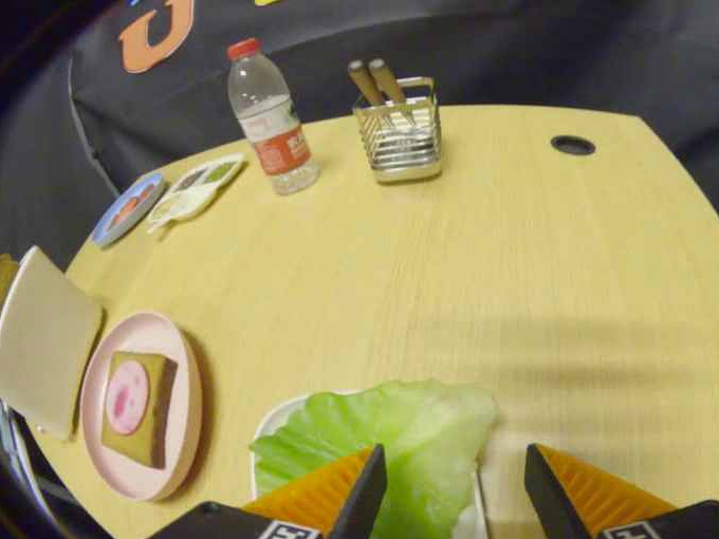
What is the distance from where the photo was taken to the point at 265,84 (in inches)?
11.58

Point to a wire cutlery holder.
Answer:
(400, 137)

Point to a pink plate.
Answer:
(146, 476)

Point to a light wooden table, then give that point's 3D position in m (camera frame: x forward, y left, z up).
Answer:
[521,285], at (0.218, -0.112, -0.012)

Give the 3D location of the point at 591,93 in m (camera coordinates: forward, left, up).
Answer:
(0.456, -0.396, 0.414)

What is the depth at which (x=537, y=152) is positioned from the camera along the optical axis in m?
0.336

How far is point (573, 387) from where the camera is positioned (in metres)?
0.155

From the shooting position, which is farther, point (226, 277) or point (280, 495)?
point (226, 277)

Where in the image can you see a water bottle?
(270, 122)

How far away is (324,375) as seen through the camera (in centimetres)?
21.8

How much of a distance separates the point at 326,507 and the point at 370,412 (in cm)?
9.3

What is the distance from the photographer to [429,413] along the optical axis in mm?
163

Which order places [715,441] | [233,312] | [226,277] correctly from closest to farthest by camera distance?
1. [715,441]
2. [233,312]
3. [226,277]

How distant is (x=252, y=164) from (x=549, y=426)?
56.9 cm

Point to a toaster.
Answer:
[45,342]

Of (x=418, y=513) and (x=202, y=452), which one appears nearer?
(x=418, y=513)

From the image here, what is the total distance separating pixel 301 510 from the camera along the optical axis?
0.271ft

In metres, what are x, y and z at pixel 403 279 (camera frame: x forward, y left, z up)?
(0.255, -0.033, -0.009)

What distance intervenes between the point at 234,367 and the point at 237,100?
295 millimetres

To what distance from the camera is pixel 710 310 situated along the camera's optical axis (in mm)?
146

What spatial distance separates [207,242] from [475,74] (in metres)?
0.552

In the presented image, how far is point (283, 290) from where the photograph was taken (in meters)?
0.289
